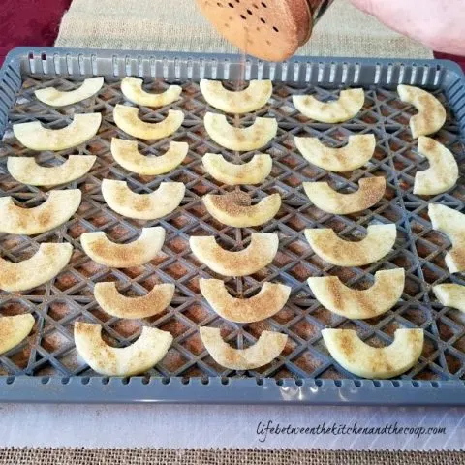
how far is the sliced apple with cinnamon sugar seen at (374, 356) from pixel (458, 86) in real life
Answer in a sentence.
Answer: They're about 32.9 cm apart.
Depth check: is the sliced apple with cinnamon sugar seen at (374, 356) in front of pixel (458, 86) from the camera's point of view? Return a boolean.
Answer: true
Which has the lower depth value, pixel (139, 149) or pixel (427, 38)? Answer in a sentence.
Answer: The closer one is pixel (427, 38).
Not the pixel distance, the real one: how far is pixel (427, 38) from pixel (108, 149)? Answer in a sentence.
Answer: They're about 32.0 cm apart.
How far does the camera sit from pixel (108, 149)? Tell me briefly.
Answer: Estimated at 80.9 cm.
